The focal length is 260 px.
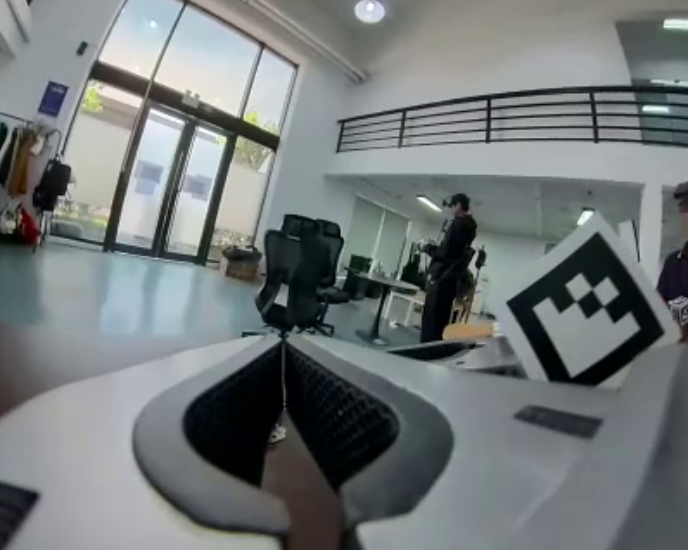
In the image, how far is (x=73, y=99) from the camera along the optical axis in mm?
1714

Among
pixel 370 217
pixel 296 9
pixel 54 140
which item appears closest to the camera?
pixel 54 140

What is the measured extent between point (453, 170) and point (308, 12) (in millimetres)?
4323

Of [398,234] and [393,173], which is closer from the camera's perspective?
[393,173]

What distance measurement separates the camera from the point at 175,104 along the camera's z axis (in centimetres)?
298.8

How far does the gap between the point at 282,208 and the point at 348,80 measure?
3.61 metres

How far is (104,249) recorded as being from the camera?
2.98 m

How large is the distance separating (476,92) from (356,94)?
2.70m

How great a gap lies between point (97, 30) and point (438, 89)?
5.72 m

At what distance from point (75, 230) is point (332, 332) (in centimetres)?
395.8

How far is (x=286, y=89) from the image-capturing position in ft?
14.50

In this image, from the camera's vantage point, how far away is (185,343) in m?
1.88

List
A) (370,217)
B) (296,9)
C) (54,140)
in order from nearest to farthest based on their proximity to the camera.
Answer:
(54,140) → (296,9) → (370,217)

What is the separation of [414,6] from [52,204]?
7411 mm

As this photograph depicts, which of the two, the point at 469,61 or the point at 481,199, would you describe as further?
the point at 481,199

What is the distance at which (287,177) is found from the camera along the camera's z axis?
4.83 m

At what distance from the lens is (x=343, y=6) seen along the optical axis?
3746 millimetres

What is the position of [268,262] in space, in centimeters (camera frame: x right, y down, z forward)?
(-59.3, -9.0, 203.4)

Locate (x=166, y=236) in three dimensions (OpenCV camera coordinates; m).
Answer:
(-2.929, -0.532, 3.687)

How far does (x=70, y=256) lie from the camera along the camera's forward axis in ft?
7.34

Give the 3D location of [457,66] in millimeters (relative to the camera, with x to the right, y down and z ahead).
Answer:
(2239, -3483, 3665)

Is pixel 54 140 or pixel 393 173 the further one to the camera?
pixel 393 173

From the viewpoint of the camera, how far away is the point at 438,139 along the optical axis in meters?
4.10
